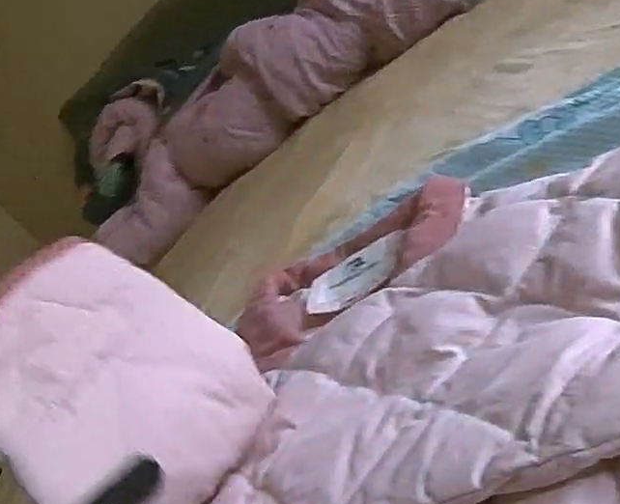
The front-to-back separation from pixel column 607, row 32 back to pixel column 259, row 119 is 813mm.
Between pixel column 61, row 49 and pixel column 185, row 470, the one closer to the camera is pixel column 185, row 470.
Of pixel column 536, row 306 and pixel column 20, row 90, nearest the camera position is pixel column 536, row 306.
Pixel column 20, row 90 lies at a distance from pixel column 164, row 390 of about 2603mm.
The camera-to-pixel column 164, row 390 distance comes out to 308mm.
